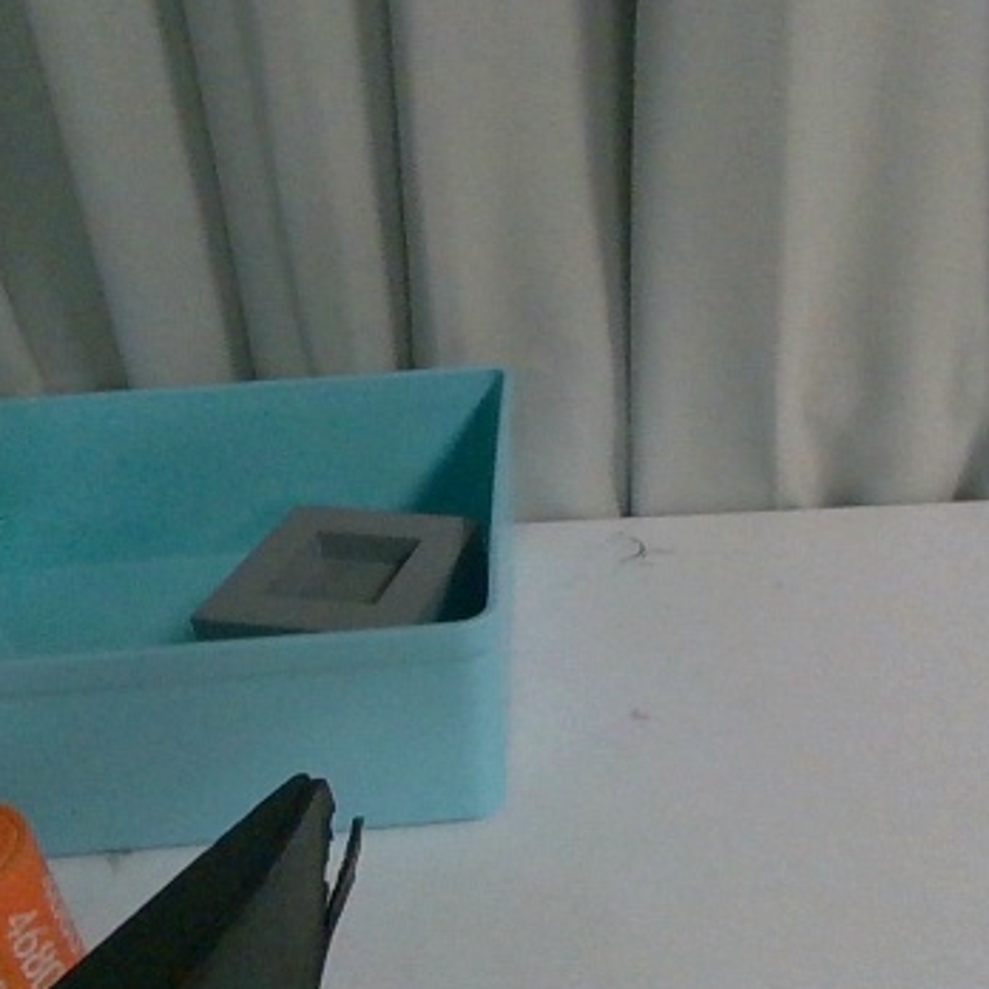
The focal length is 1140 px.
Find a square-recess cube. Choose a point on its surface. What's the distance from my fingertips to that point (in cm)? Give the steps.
Where the fingertips would meet: at (741, 785), depth ≈ 10.0 cm
Square-recess cube: at (339, 566), depth ≈ 48.8 cm
Ahead = object depth − fingertip depth = 48.8 − 10.0 = 38.8 cm
Right of the fingertips ≈ -14.3 cm
Down from the fingertips ≈ -0.7 cm
Straight-line distance = √(ahead² + right² + down²) = √(38.8² + (-14.3)² + (-0.7)²) = 41.4 cm
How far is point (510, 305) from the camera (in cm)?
58.0
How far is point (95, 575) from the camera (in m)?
0.619
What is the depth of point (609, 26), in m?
0.516
